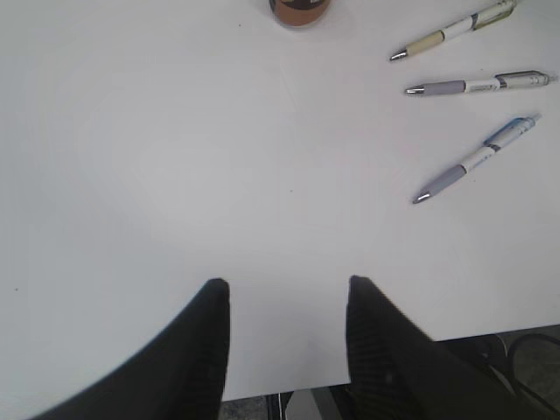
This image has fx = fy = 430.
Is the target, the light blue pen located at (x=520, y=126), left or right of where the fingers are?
right
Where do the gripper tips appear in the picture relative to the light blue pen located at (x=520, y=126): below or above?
below
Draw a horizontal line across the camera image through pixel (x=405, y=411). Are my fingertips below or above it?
above
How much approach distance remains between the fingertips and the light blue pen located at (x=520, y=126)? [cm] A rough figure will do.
30 centimetres
